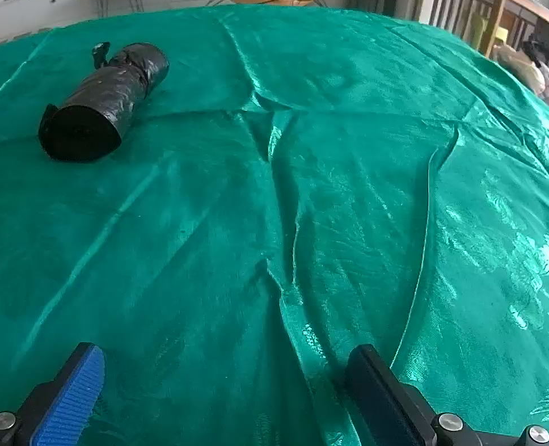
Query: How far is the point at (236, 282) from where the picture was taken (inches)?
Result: 5.0
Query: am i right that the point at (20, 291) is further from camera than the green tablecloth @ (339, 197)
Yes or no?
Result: No
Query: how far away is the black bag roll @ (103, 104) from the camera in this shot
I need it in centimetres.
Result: 16.1
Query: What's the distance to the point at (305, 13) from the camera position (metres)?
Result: 0.420
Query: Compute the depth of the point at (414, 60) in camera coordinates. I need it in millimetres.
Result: 337
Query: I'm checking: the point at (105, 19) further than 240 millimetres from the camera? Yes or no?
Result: Yes
